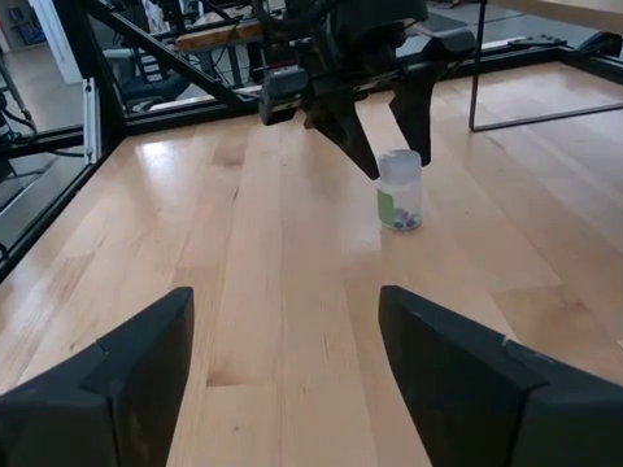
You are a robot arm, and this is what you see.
> Based on this wrist cam shot, is the white bottle left of where the TCP is now? Answer yes or no.
no
> Estimate how much forward motion is left before the fingertips come level with the white bottle.
about 23.1 cm
